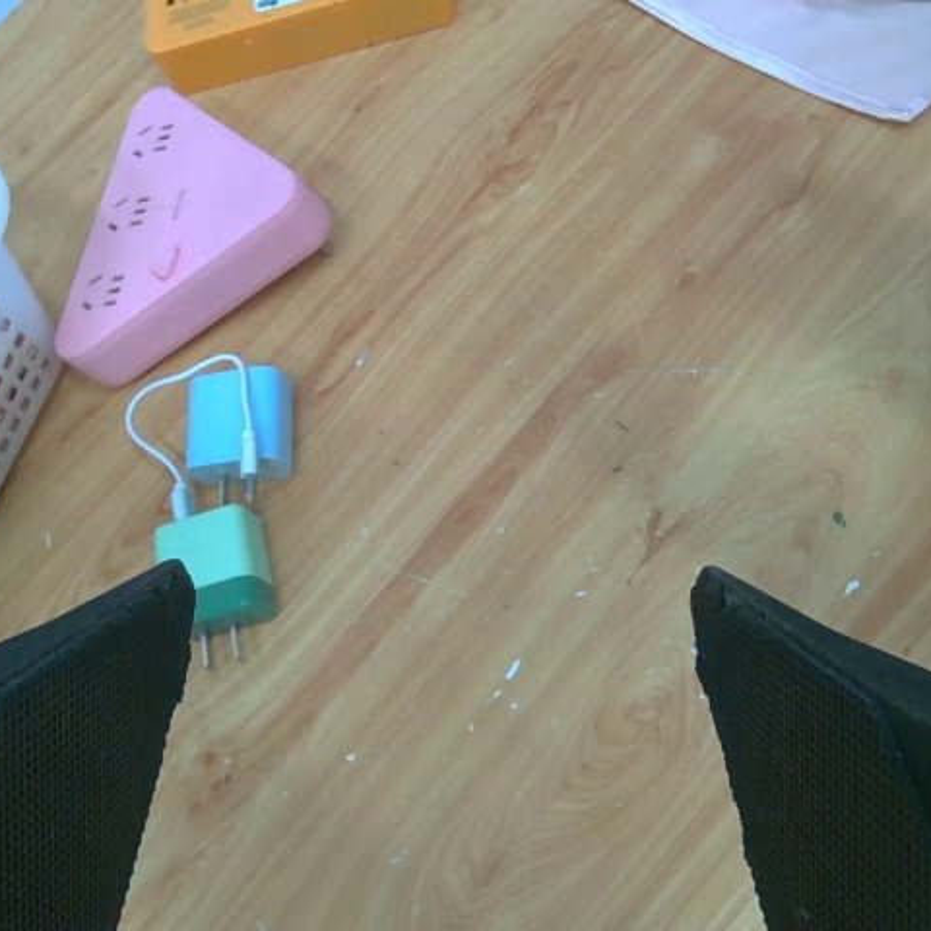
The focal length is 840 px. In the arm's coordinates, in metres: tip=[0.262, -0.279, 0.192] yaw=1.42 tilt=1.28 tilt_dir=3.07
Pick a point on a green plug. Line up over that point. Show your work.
Green plug: pixel (218, 542)
Where the gripper would land: (552, 706)
Offset right in the picture: about -0.127 m
Offset up in the picture: about 0.061 m
Picture right, in the arm's axes = (cos(yaw), sin(yaw)) = (cos(1.42), sin(1.42)) = (0.150, 0.989)
Picture up, in the arm's axes = (-sin(yaw), cos(yaw)) = (-0.989, 0.150)
Move = offset right * picture right + offset up * picture up = -0.127 * (0.150, 0.989) + 0.061 * (-0.989, 0.150) = (-0.079, -0.116) m
New position = tip + move = (0.262, -0.279) + (-0.079, -0.116) = (0.183, -0.395) m
Length of the move = sqrt((-0.079)^2 + (-0.116)^2) = 0.140 m
Lined up to begin with (within 0.02 m)? 0.140 >= 0.02, so no
